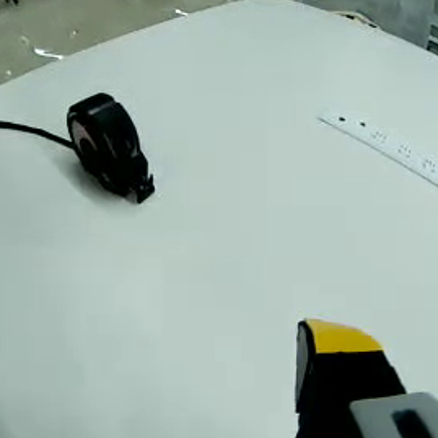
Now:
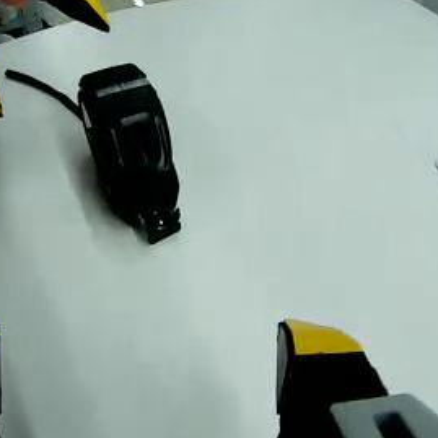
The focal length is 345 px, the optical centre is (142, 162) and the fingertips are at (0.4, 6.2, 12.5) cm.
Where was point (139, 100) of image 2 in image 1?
[115, 112]
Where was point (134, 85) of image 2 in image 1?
[108, 105]
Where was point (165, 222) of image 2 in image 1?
[145, 186]
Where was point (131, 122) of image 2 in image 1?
[114, 127]
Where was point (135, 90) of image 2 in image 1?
[111, 107]
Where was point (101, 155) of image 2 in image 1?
[98, 154]
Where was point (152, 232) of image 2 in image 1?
[138, 193]
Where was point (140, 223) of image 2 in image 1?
[130, 191]
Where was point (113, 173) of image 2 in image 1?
[108, 163]
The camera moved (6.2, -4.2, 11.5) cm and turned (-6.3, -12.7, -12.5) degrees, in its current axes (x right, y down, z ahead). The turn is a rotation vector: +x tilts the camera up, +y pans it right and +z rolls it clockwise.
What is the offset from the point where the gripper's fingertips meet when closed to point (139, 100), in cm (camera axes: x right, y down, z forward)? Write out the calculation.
Match in image 1: (115, 112)
Lens distortion: small
Without the rotation = (115, 112) rotated by (6.3, 12.7, 12.5) degrees = (208, 75)
Disparity in x = 208 - 139 = 69 px
Pixels from centre = 208 - 142 = 66 px
Depth = (focal length * move right - pixels from centre * move ahead) / disparity = (345 * 6.2 - 66 * 11.5) / 69 = (2139 - 759) / 69 = 1380 / 69 = 20.0 cm
Right of the camera = (x - centre x) * depth / focal length = (139 - 142) * 20.0 / 345 = -0.2 cm
Down from the camera = (y - centre y) * depth / focal length = (100 - 162) * 20.0 / 345 = -3.6 cm
From the fingertips = (right, down, depth) - fingertips = (-0.2, -3.6, 20.0) - (0.4, 6.2, 12.5) = (-0.6, -9.8, 7.5) cm
Is that point where the fingertips would close? no
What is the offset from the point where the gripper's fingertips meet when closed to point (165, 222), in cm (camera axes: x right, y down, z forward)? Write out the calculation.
Match in image 1: (145, 186)
Lens distortion: small
Without the rotation = (145, 186) rotated by (6.3, 12.7, 12.5) degrees = (221, 157)
Disparity in y = 157 - 222 = -65 px
Pixels from centre = 157 - 162 = -5 px
Depth = (focal length * move down - pixels from centre * move ahead) / disparity = (345 * (-4.2) - (-5) * 11.5) / (-65) = (-1449 - (-57.5)) / (-65) = -1391.5 / (-65) = 21.4 cm
Right of the camera = (x - centre x) * depth / focal length = (165 - 142) * 21.4 / 345 = 1.4 cm
Down from the camera = (y - centre y) * depth / focal length = (222 - 162) * 21.4 / 345 = 3.7 cm
From the fingertips = (right, down, depth) - fingertips = (1.4, 3.7, 21.4) - (0.4, 6.2, 12.5) = (1.0, -2.5, 8.9) cm
Is that point where the fingertips would close? no
